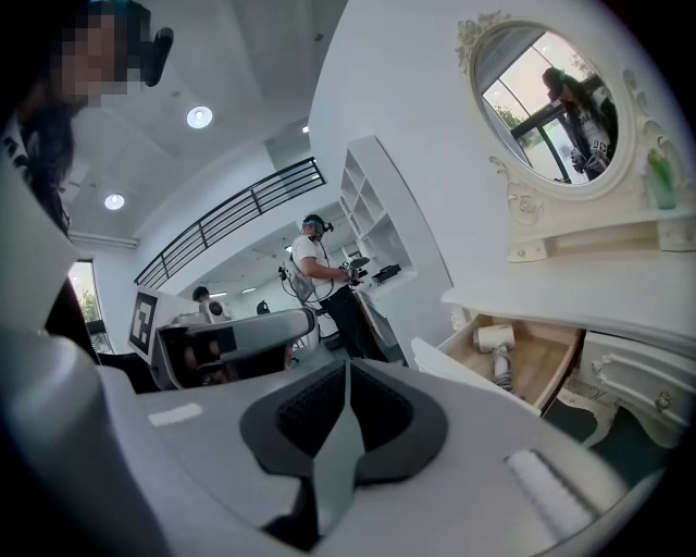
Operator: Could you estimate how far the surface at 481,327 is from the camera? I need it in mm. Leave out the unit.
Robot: 398
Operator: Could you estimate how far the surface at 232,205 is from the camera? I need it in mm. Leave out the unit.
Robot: 3135
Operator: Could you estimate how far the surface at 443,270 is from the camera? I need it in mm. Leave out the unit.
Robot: 1151
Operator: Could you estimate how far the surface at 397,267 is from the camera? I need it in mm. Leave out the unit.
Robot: 1540
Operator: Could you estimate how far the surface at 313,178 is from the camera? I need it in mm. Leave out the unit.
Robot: 3280
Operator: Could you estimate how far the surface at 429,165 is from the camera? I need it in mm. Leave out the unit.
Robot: 798
